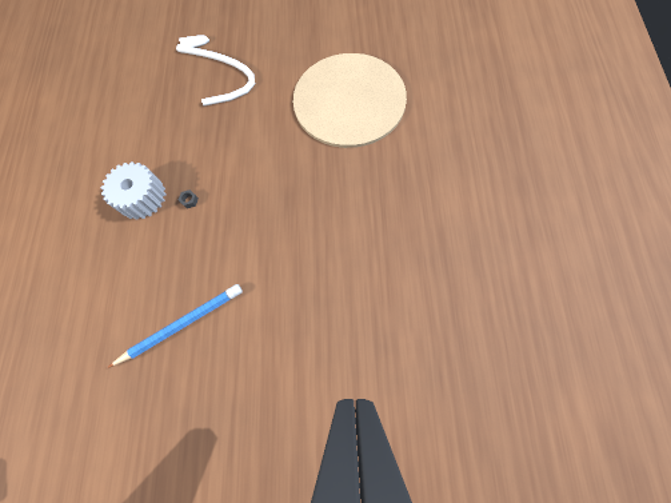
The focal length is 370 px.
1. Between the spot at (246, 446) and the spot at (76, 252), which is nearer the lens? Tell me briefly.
The spot at (246, 446) is closer.
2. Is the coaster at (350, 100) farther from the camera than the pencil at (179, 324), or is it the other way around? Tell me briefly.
The coaster is the farther one.
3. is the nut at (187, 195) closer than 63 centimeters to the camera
Yes
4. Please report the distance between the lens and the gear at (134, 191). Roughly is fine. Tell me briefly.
The camera is 29 centimeters from the gear at (134, 191).
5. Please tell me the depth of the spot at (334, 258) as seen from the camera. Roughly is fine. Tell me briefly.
The camera is 29 centimeters from the spot at (334, 258).
